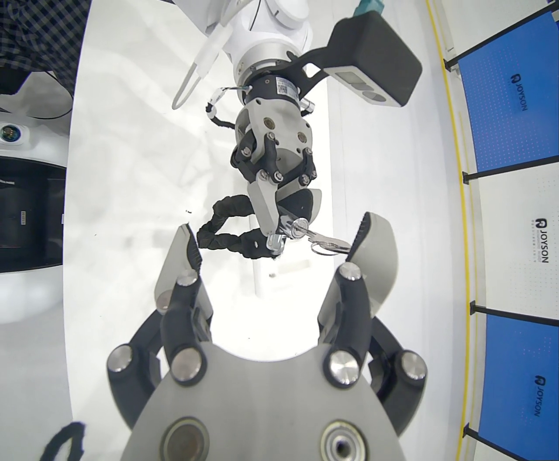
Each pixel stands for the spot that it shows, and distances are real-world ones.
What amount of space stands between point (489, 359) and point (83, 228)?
3738mm

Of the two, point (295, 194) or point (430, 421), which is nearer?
point (295, 194)

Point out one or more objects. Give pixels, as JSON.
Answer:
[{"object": "key", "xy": [326, 243]}]

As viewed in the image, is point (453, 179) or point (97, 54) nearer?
point (97, 54)

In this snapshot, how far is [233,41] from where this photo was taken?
0.713 ft

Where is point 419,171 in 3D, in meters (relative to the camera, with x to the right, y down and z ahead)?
(1.461, -0.527, 2.003)

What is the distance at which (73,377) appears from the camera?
0.332 metres

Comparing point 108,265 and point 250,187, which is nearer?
point 250,187

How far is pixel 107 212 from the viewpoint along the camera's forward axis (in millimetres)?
373

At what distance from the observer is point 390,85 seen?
134 millimetres

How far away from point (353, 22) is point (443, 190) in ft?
9.215

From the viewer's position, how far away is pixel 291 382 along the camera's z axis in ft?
0.180

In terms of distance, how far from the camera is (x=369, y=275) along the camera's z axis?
0.087 metres

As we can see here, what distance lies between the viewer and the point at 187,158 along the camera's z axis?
43.9 cm

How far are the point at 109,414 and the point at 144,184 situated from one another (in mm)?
438

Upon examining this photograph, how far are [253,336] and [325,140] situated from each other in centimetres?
55.6

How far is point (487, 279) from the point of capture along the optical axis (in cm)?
236.3

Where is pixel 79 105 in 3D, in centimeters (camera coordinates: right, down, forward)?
(-36.2, -22.2, 35.9)
